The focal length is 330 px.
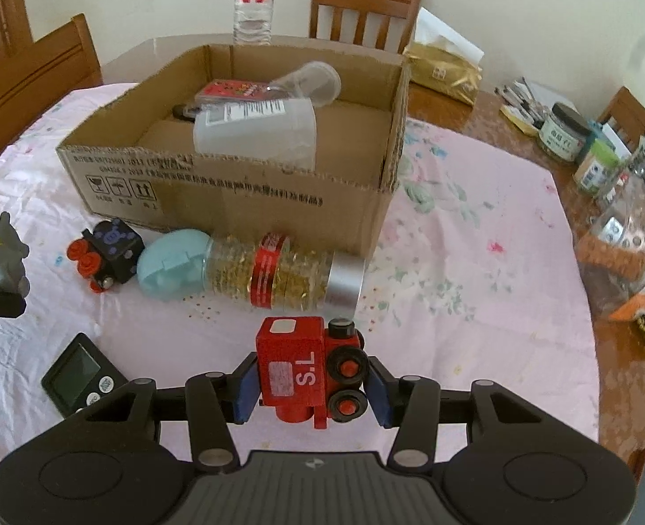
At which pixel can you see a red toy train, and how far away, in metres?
(310, 371), 0.120 metres

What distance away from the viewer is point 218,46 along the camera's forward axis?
0.330m

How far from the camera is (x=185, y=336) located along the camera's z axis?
19.2 centimetres

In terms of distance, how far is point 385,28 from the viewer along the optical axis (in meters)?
0.965

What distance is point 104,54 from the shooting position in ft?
3.841

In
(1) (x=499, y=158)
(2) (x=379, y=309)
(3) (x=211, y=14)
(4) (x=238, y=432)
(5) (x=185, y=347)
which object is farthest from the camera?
(3) (x=211, y=14)

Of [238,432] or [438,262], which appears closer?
[238,432]

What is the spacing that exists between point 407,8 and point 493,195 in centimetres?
101.3

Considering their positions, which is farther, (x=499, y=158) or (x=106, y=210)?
(x=499, y=158)

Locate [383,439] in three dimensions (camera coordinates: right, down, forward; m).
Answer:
(0.035, 0.101, 0.168)

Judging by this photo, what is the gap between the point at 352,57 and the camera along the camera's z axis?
1.056 ft

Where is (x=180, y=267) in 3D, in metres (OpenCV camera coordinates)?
(-0.091, 0.002, 0.198)

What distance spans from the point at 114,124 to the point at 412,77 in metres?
0.428

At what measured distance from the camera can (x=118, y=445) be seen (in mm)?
50

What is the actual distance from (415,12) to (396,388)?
1256mm

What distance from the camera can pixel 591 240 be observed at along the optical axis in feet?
0.864

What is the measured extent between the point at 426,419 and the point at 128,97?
1.099 ft

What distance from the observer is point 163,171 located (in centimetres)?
18.5
